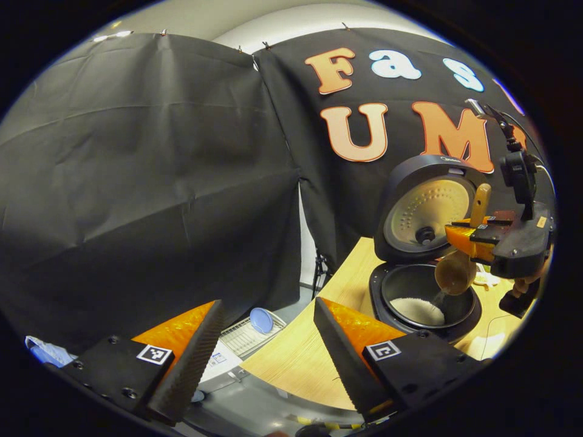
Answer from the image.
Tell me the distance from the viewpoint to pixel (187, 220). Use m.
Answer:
It's roughly 0.497 m from the lens.
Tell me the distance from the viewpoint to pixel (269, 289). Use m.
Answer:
It's roughly 1.123 m from the lens.
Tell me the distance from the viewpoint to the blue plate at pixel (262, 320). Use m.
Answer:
It's roughly 1.065 m from the lens.
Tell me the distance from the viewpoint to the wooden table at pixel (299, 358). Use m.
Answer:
It's roughly 0.301 m from the lens.
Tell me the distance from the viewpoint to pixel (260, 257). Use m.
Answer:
It's roughly 0.905 m from the lens.
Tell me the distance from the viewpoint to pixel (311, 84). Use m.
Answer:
It's roughly 0.787 m from the lens.
